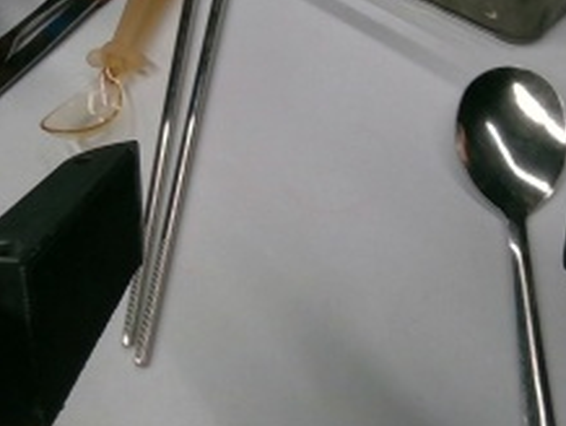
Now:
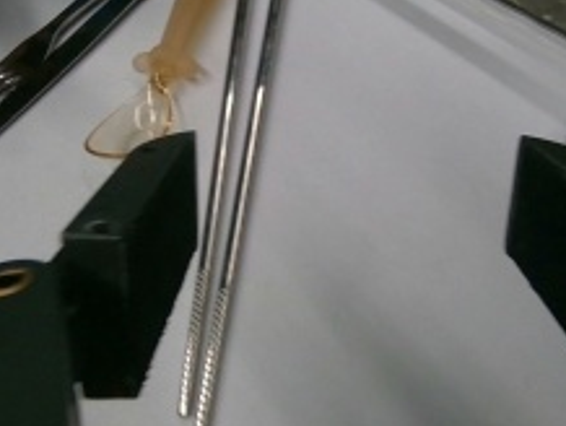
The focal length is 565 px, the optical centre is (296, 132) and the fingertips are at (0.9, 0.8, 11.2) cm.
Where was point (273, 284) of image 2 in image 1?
[210, 226]
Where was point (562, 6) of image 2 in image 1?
out of view
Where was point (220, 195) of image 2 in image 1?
[163, 164]
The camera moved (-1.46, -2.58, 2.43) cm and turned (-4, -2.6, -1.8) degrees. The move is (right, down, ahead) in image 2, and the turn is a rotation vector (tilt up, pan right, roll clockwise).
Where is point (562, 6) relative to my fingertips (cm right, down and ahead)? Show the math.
Same point in image 1: out of view, so can't triangulate
Depth: about 19.9 cm
Right of the camera = (x - centre x) * depth / focal length = (562 - 296) * 19.9 / 565 = 9.4 cm
Down from the camera = (y - centre y) * depth / focal length = (6 - 132) * 19.9 / 565 = -4.4 cm
From the fingertips = (right, down, depth) - fingertips = (9.4, -4.4, 19.9) - (0.9, 0.8, 11.2) = (8.5, -5.2, 8.7) cm
Would the fingertips close on that exact spot? no
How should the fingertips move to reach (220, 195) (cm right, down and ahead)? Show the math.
Same point in image 1: (163, 164)
Lens distortion: small
With the camera's turn undone = (163, 164) rotated by (4, 2.6, 1.8) degrees = (190, 121)
Shift in y = 121 - 195 = -74 px
Pixels from centre = 121 - 132 = -11 px
Depth = (focal length * move down - pixels from centre * move ahead) / shift = (565 * (-2.58) - (-11) * 2.43) / (-74) = (-1457.7 - (-26.73)) / (-74) = -1430.97 / (-74) = 19.3 cm
Right of the camera = (x - centre x) * depth / focal length = (220 - 296) * 19.3 / 565 = -2.6 cm
Down from the camera = (y - centre y) * depth / focal length = (195 - 132) * 19.3 / 565 = 2.2 cm
From the fingertips = (right, down, depth) - fingertips = (-2.6, 2.2, 19.3) - (0.9, 0.8, 11.2) = (-3.5, 1.4, 8.1) cm
Would the fingertips close on that exact spot? no
